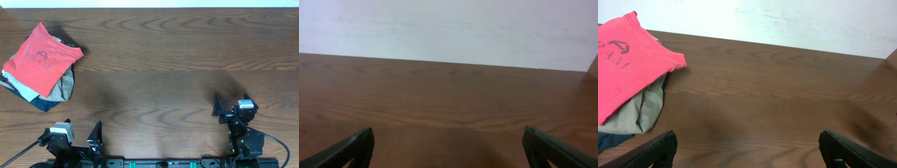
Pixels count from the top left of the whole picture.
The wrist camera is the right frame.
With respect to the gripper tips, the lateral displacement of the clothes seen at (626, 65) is 0.274 meters left.
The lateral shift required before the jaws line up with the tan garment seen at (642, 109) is 0.262 meters left.
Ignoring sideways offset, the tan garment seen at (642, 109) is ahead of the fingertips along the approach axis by 0.234 meters.
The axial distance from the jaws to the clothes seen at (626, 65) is 0.249 meters.
